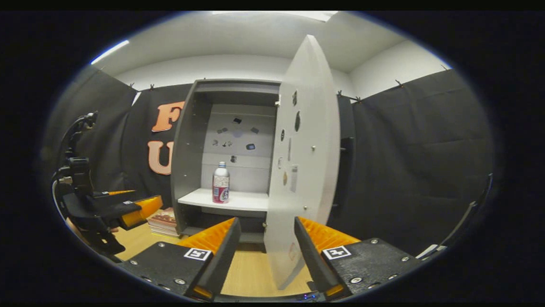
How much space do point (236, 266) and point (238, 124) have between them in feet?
2.750

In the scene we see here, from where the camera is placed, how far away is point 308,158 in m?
0.205

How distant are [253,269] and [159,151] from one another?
1105mm

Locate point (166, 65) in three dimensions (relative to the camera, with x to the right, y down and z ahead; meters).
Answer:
(-1.438, -1.426, 1.361)

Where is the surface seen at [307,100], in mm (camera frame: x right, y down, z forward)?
(58, -99, 230)

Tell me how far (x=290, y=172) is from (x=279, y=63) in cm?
196.6

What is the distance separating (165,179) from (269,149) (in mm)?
850

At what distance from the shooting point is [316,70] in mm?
194

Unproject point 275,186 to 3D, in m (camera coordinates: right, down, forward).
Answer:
(0.009, 0.104, 0.415)

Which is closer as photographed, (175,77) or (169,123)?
(169,123)

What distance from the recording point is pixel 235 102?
0.813 m

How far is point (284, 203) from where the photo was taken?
29.7cm

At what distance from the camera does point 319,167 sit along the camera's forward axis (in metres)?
0.168

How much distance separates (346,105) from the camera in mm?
1124

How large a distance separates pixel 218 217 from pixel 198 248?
88.4 centimetres

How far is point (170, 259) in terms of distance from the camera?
0.164 feet

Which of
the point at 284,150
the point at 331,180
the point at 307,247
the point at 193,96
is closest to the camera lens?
the point at 307,247

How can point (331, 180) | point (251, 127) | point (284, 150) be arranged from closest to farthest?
point (331, 180) < point (284, 150) < point (251, 127)

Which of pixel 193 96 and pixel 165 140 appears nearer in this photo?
pixel 193 96

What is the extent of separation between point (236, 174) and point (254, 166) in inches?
4.55

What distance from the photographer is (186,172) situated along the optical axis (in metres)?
0.604

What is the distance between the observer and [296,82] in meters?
0.300
